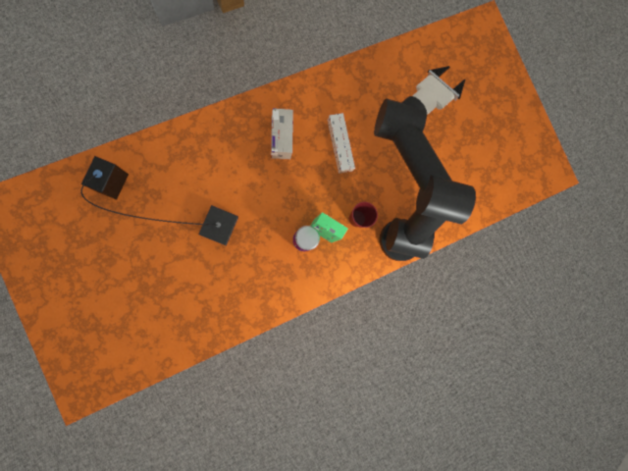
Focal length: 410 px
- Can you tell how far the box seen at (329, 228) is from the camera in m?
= 1.17
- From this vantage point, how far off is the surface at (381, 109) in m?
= 1.18
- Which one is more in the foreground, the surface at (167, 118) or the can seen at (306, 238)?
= can seen at (306, 238)
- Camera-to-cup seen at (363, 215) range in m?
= 1.37
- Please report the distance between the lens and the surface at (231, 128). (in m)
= 1.33
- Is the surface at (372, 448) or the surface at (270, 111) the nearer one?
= surface at (270, 111)
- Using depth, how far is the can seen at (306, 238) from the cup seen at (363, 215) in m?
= 0.25
